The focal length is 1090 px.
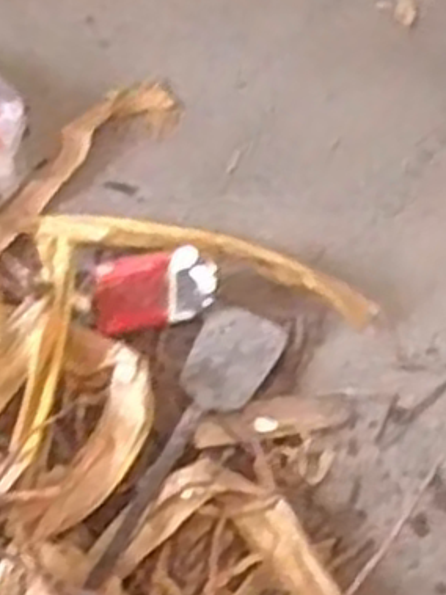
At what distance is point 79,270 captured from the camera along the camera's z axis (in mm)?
861

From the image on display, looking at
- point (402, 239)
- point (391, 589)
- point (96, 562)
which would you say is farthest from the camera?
point (402, 239)

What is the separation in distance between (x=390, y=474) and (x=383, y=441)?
1.04 inches

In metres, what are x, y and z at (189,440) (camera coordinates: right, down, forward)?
(-0.025, 0.105, 0.801)

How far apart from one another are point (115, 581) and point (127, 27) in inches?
19.94

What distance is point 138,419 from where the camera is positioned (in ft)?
2.58

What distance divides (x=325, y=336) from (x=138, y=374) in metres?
0.17

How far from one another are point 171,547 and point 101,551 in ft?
0.18

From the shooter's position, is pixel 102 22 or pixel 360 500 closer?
pixel 360 500

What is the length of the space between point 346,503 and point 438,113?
369mm

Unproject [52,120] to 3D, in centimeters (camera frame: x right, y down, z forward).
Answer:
(-14.8, -15.4, 94.1)

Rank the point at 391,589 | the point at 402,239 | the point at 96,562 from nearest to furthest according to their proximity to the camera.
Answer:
the point at 96,562, the point at 391,589, the point at 402,239

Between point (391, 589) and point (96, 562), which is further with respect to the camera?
point (391, 589)

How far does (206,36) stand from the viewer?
38.96 inches

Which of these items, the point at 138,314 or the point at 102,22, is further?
the point at 102,22

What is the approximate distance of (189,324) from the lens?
87.7cm

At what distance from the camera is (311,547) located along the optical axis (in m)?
0.81

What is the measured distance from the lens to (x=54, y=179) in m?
0.90

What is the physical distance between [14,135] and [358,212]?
0.30 meters

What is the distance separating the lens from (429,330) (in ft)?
2.96

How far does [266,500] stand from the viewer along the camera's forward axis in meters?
0.80

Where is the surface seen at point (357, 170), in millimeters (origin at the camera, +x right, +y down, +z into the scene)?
(117, -111, 962)

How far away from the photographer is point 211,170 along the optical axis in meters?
0.94
